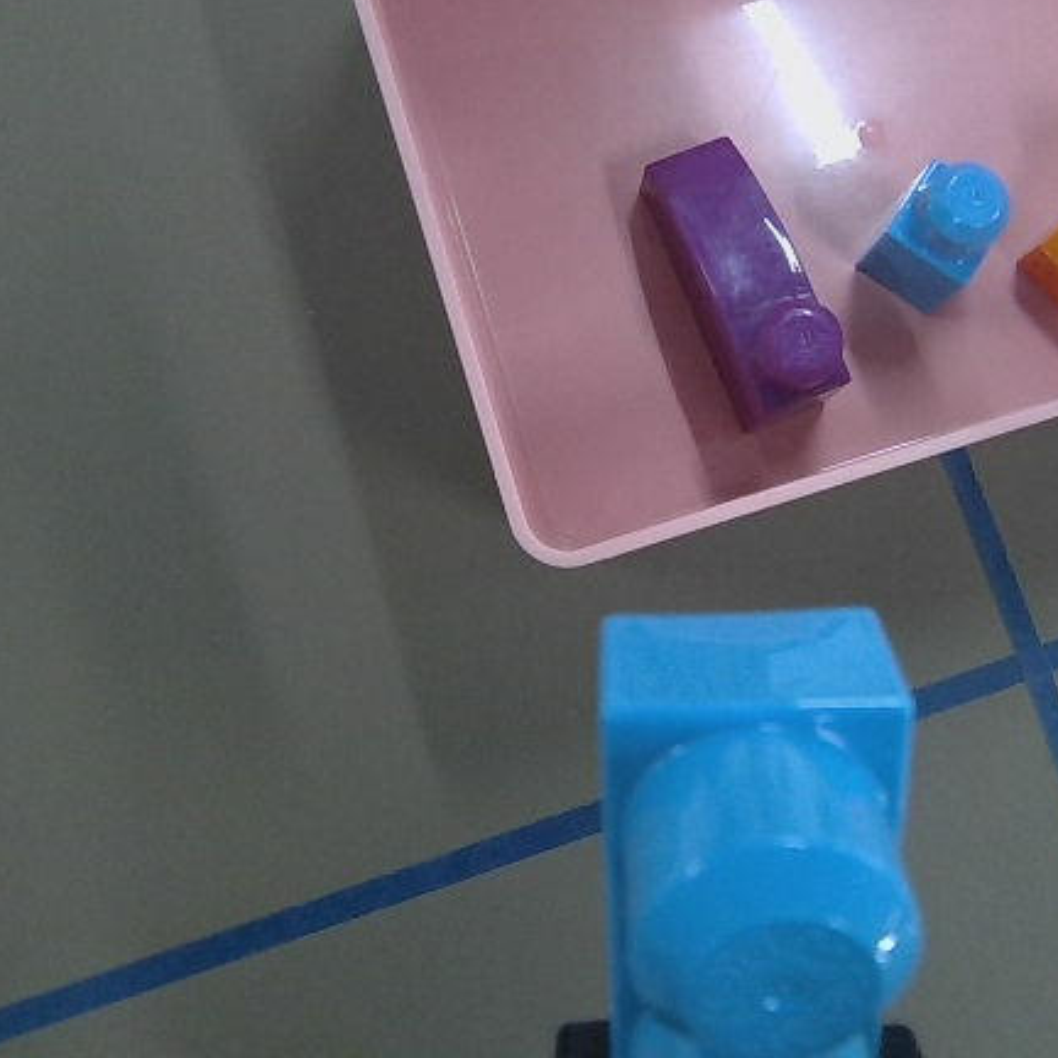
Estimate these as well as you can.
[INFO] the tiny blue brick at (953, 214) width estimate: 3.0 centimeters
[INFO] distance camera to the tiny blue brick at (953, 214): 34.9 centimeters
